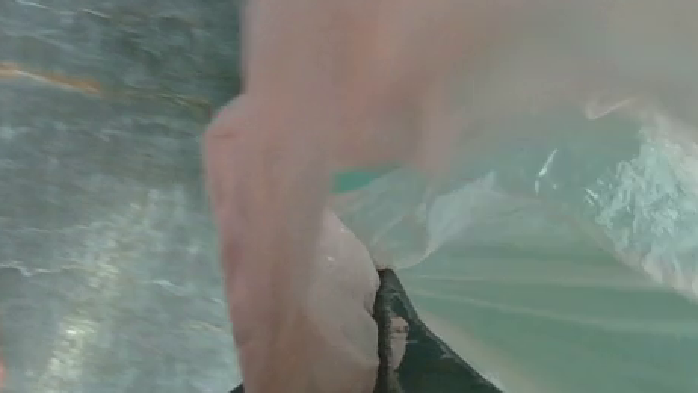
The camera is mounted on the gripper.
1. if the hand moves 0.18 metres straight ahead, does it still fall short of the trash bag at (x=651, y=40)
no
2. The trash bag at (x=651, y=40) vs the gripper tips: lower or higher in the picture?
higher
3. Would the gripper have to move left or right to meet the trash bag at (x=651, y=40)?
right
